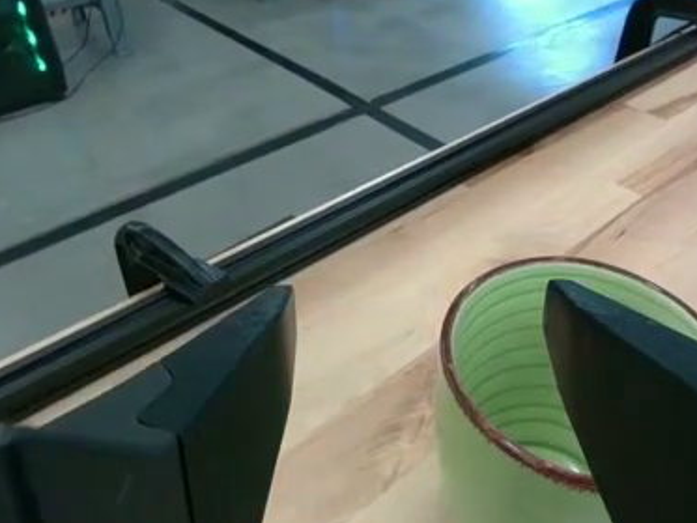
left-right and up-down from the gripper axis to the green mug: 3.4 cm right; 7.7 cm down.
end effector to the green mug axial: 3.5 cm.
